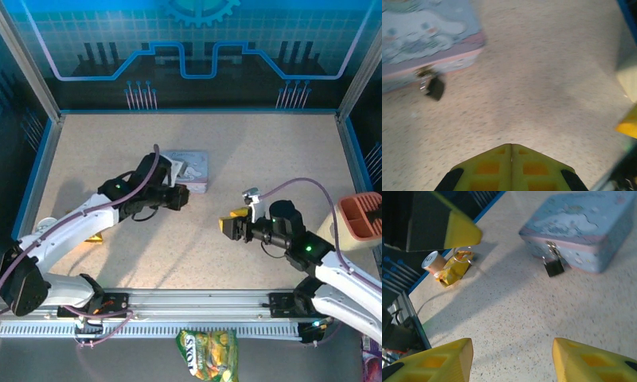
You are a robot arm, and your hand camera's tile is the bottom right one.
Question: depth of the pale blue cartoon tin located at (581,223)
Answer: approx. 255 mm

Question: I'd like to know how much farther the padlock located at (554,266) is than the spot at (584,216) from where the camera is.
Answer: approx. 40 mm

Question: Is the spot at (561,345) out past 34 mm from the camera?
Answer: yes

